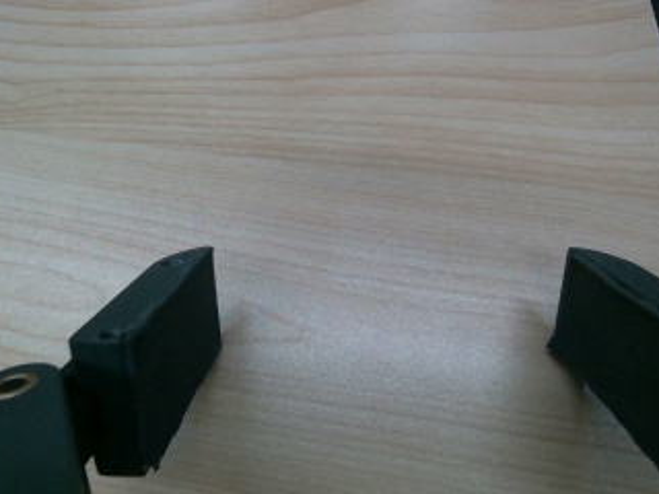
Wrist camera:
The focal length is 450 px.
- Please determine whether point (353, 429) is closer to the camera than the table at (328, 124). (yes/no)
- yes
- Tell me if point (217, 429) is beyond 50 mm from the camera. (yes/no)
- yes
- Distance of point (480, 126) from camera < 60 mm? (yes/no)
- no
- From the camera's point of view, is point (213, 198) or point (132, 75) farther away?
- point (132, 75)
